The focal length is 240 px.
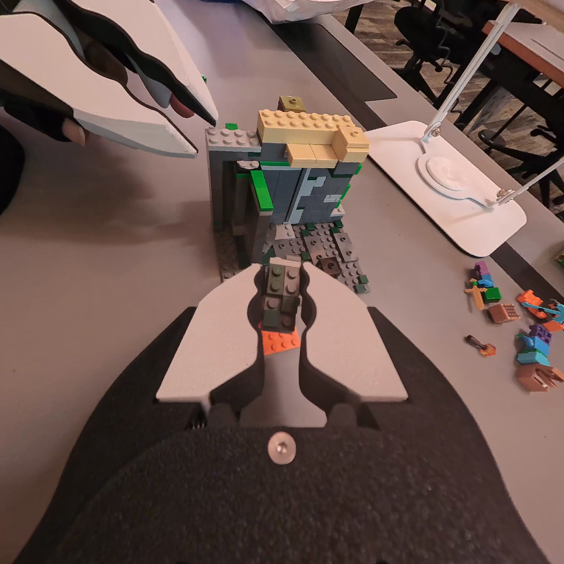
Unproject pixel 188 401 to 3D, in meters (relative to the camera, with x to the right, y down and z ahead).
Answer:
(-0.025, 0.031, 0.062)

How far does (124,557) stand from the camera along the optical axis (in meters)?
0.037

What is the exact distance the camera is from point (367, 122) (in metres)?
0.358

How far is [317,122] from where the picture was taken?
149mm

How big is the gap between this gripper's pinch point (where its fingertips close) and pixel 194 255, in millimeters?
93

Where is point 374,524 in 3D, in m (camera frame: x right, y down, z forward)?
(0.016, 0.041, 0.040)

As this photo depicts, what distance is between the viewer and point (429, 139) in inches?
14.02

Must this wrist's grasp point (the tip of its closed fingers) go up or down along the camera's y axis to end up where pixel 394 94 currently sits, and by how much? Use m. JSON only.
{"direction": "up", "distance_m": 0.326}

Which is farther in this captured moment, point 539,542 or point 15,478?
point 539,542

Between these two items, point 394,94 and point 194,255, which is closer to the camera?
point 194,255

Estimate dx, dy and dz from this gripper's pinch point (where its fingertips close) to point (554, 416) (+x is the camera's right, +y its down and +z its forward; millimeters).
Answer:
(236, 125, 61)

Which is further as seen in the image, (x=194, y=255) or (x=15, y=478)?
(x=194, y=255)

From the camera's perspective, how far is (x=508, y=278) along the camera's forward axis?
0.271 m

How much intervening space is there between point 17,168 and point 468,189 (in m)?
0.487

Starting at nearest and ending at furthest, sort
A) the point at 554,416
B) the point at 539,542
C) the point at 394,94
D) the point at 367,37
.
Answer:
the point at 539,542 < the point at 554,416 < the point at 394,94 < the point at 367,37

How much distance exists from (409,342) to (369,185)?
0.860ft

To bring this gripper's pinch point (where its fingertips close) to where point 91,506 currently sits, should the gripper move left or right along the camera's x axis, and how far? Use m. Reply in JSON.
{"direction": "left", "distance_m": 0.034}

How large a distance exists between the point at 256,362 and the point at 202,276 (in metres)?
0.136

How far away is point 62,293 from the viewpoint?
6.46 inches

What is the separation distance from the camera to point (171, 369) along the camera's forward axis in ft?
0.230

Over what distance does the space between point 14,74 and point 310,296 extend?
164 mm

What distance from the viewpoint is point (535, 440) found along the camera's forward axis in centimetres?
19.2

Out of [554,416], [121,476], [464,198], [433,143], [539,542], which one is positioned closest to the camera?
[121,476]

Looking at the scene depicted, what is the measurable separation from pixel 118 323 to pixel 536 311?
15.36 inches

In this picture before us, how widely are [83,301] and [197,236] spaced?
3.70 inches

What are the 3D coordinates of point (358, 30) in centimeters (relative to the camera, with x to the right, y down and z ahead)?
(84.6, -276.7, 260.5)

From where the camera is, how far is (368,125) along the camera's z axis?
13.94 inches
